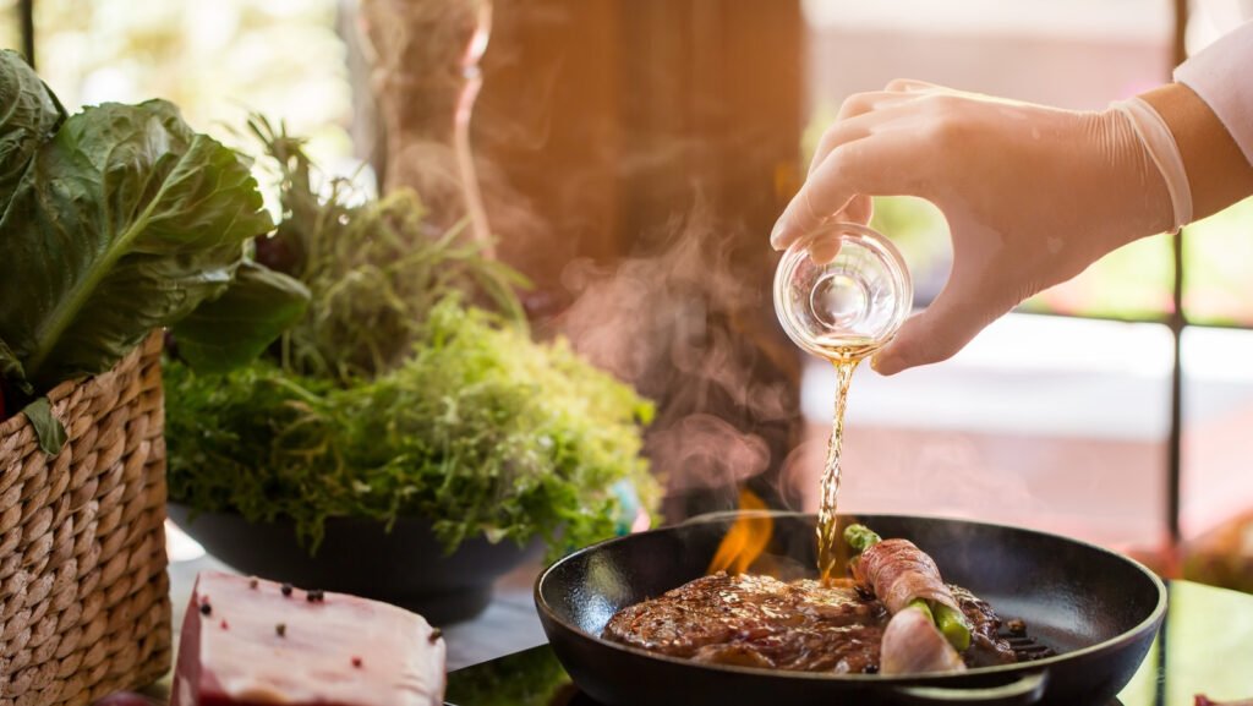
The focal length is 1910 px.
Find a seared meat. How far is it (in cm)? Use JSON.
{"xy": [781, 624], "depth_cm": 80.2}
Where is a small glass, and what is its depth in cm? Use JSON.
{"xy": [842, 291], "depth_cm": 89.6}
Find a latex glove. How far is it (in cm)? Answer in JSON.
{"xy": [985, 197], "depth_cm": 90.0}
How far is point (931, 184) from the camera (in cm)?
89.5
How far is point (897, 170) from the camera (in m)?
0.881
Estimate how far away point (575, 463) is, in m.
1.020
